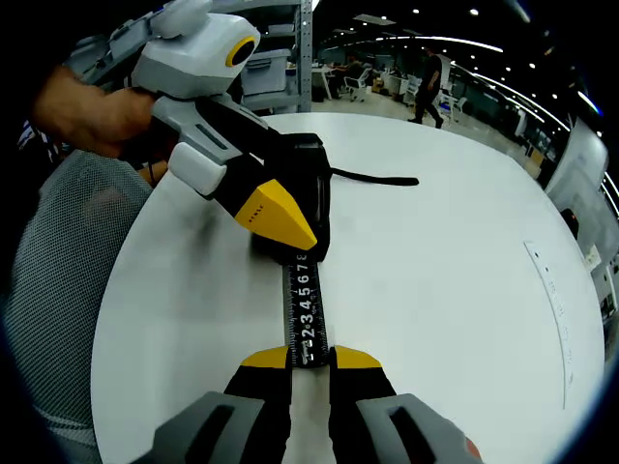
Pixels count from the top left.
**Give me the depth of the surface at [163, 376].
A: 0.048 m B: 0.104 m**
B: 0.104 m

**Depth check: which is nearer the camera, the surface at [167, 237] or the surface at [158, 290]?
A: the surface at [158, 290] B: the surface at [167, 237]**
A: the surface at [158, 290]

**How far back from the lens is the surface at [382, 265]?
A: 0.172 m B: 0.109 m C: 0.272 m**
A: 0.172 m

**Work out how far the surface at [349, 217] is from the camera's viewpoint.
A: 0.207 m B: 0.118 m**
A: 0.207 m

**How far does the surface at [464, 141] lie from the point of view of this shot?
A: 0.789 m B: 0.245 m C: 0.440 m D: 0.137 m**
C: 0.440 m

